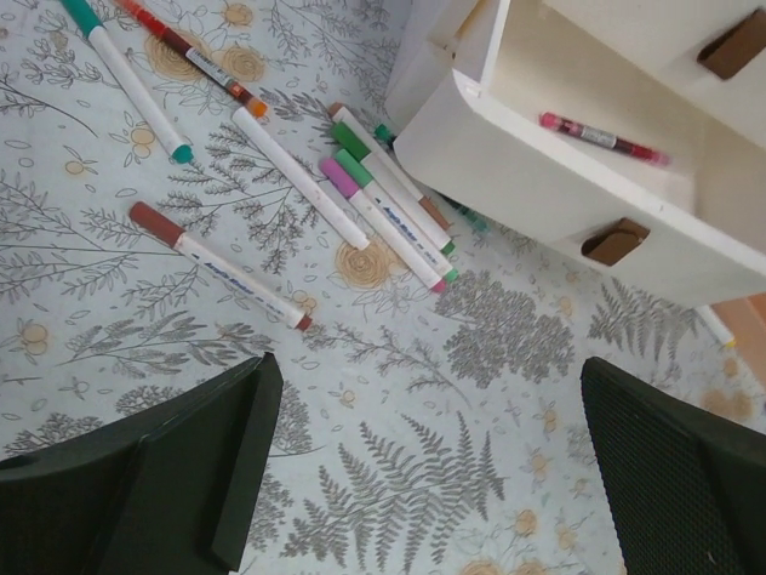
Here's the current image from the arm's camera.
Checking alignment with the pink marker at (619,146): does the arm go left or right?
Right
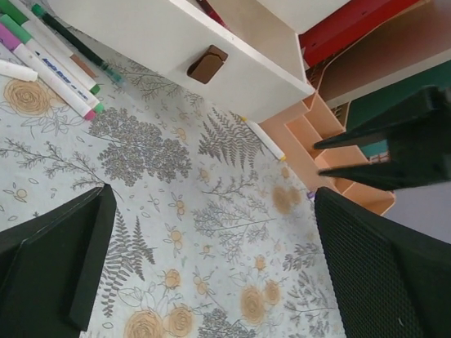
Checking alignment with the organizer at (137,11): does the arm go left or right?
Left
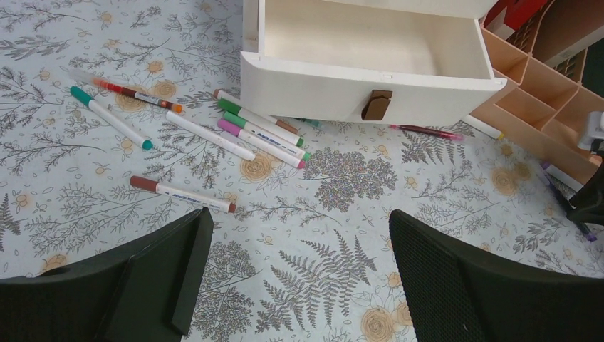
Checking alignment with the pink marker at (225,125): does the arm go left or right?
Left
